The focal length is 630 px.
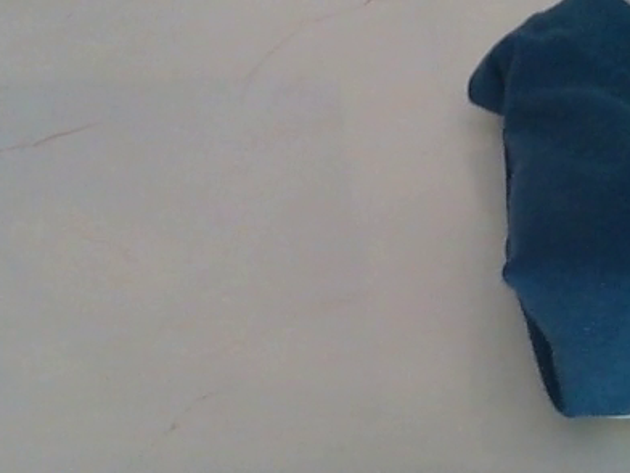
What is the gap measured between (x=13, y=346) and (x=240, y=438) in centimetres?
8.3

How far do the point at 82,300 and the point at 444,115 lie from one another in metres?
0.15

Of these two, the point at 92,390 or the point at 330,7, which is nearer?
the point at 92,390

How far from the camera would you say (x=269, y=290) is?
20.5cm

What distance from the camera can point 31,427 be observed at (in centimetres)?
18.4

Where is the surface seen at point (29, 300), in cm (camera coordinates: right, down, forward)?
(-9.3, 2.1, 21.8)

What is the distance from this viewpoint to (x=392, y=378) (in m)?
0.18

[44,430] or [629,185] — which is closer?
[629,185]

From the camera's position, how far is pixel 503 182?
22.3 cm

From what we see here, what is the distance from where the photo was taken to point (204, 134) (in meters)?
0.27

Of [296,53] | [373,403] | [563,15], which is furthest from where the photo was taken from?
[296,53]

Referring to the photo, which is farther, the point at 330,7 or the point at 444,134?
the point at 330,7

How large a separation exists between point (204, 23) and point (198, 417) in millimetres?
214

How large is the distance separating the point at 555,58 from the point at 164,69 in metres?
0.18

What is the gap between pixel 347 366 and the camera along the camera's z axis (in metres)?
0.18

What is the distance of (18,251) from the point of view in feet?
0.77

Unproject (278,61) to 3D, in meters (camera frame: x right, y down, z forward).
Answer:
(-0.015, -0.078, 0.294)

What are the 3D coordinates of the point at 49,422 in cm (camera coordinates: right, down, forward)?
(-7.5, 5.3, 18.4)

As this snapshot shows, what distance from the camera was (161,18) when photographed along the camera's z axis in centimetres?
33.4

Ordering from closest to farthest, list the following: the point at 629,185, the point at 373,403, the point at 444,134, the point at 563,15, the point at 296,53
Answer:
the point at 629,185 → the point at 373,403 → the point at 563,15 → the point at 444,134 → the point at 296,53

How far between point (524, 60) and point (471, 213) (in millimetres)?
52

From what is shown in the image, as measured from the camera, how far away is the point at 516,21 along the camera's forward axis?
292mm

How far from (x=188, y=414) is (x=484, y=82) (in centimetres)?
15.0
